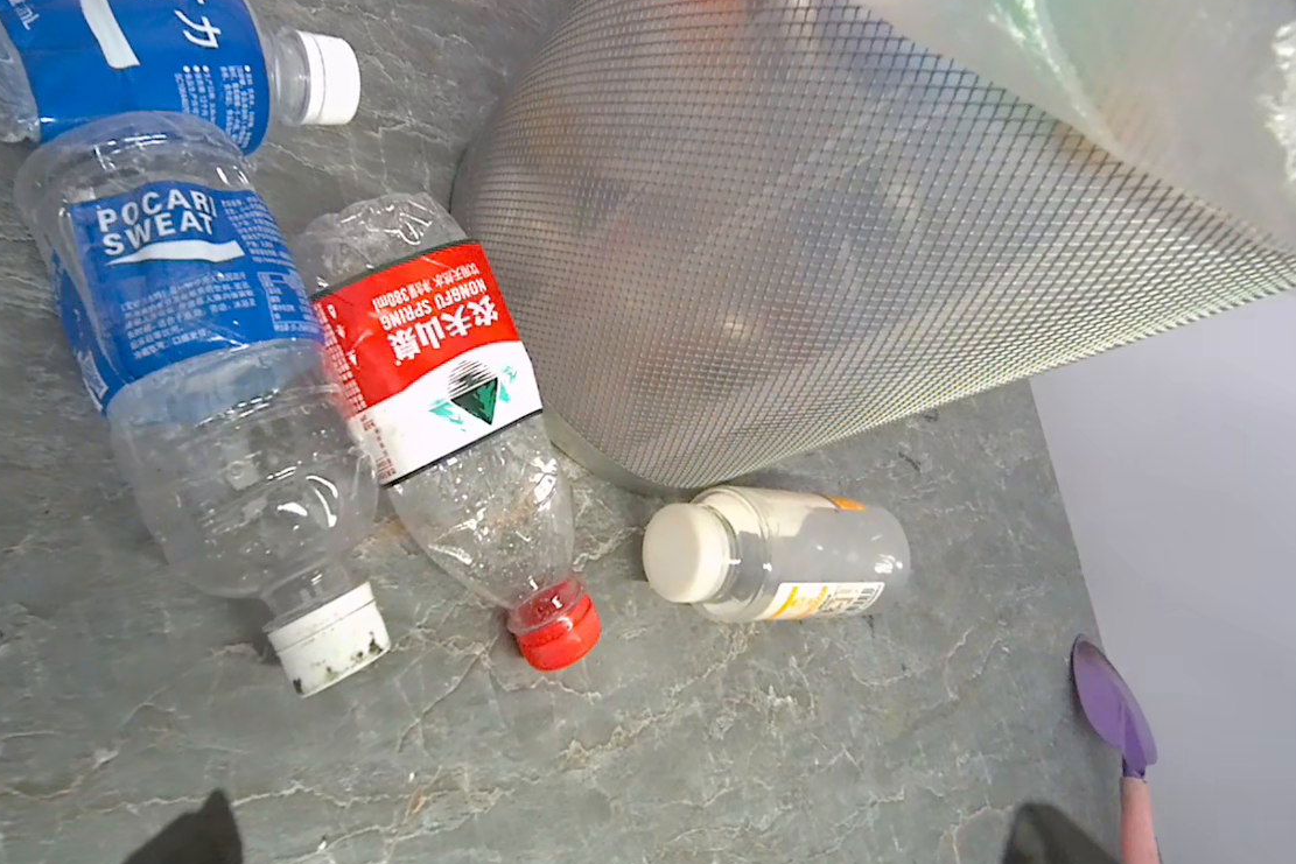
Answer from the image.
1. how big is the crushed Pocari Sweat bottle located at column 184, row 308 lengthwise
16.0 cm
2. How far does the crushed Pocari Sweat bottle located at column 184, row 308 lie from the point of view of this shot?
21.5 cm
